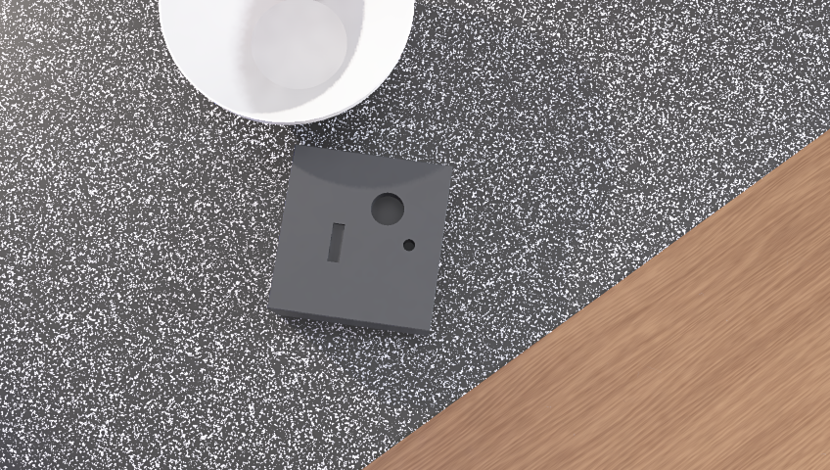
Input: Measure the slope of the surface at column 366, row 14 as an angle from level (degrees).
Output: 47
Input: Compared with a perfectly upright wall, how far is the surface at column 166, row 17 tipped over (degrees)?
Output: 12
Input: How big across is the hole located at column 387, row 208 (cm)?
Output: 2
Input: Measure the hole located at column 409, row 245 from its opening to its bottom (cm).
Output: 1
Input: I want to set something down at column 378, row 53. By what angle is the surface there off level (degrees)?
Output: 52
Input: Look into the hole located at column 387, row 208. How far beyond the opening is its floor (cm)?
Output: 1
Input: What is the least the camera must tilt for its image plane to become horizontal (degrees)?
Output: 10
